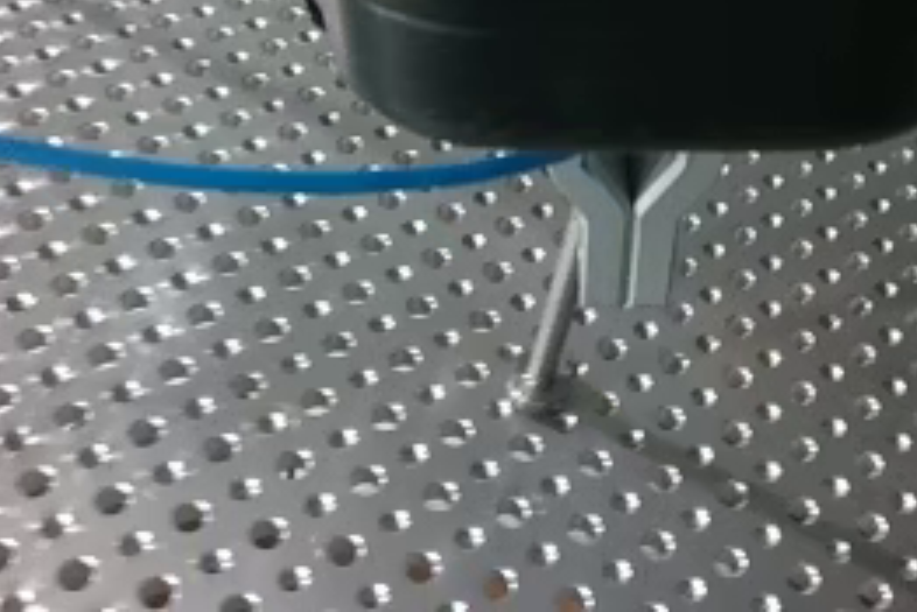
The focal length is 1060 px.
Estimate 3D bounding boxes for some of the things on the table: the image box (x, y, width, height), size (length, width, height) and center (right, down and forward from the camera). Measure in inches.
1. metal post: [514, 213, 70, 200], [0.5, 0.4, 2.4], [1.0, 0.3, 11.4] in

